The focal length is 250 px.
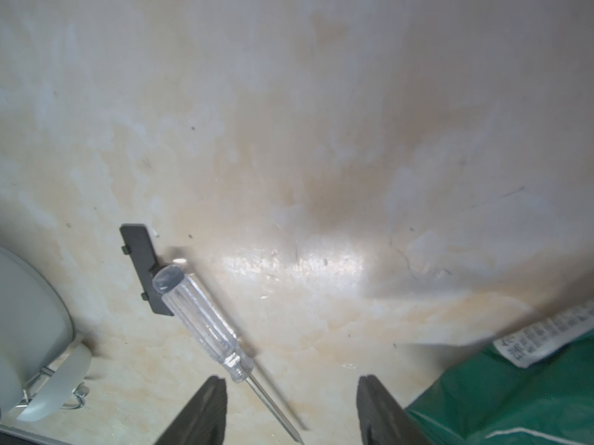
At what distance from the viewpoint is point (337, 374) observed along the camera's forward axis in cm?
13.6

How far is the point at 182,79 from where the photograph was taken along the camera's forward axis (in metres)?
0.095

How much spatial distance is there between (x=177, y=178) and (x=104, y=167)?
0.040 m

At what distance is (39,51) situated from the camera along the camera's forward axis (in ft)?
0.342

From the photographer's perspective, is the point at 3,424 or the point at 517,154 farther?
the point at 3,424

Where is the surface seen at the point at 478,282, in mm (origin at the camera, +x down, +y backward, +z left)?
(22, -98, -71)

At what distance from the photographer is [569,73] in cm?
7.0

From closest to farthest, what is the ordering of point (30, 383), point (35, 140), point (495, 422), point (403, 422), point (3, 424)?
point (403, 422) → point (495, 422) → point (35, 140) → point (30, 383) → point (3, 424)

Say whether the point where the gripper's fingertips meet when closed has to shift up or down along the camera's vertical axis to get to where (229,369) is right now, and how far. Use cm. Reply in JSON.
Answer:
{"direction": "down", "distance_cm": 2.3}

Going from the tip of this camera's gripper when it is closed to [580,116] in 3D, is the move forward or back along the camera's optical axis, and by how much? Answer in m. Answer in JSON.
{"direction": "back", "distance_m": 0.019}

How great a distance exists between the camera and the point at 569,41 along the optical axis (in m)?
0.068

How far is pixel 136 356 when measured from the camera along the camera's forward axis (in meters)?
0.181

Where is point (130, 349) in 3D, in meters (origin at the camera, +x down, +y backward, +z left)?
(0.089, -0.179, 0.125)

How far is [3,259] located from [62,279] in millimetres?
41

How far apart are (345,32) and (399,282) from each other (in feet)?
0.285

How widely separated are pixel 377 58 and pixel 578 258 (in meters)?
0.092

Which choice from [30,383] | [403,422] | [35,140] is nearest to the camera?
[403,422]

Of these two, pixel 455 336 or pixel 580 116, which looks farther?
pixel 455 336

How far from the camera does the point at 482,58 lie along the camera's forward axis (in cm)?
7.3

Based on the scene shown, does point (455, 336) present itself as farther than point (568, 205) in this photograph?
Yes

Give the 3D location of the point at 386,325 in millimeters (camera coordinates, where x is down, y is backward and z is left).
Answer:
(45, -116, -42)

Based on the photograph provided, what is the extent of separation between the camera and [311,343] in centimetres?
13.2

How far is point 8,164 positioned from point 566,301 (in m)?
0.267

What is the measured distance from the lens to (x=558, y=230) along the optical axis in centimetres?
8.5

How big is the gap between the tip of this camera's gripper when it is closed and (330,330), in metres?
0.038

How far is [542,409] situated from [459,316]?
3.6 cm

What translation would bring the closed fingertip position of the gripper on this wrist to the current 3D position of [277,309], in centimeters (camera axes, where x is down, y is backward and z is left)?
(-1.3, -3.6, 0.9)
